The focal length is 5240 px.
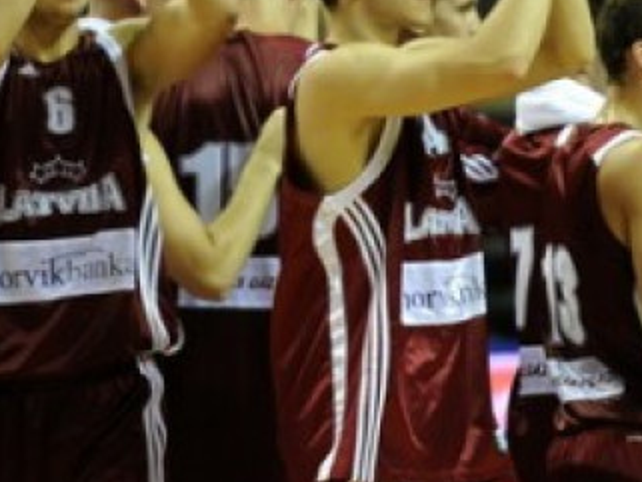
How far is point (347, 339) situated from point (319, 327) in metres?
0.12

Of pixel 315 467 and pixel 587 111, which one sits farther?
pixel 587 111

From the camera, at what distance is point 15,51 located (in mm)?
12468

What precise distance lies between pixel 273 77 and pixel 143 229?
144 cm

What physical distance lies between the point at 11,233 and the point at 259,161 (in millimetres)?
851

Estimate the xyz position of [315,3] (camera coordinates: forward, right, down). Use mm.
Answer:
(15105, -17, -686)

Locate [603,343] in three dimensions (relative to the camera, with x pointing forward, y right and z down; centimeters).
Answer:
(1257, 68, 24)

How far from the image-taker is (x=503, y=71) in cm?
1136

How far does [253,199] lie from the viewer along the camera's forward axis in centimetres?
1279

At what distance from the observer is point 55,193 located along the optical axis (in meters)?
12.3

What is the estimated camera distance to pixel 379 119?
12.0m

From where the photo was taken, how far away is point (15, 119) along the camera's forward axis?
12298 mm

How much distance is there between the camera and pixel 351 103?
11610 millimetres

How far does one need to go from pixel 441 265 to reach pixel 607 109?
108cm

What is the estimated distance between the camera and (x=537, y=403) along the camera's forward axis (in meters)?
14.0

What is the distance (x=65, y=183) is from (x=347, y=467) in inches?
44.7

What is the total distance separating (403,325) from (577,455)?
923 mm

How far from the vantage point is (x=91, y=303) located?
12306mm

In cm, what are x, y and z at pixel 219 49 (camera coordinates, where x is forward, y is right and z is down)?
(1365, -27, -50)
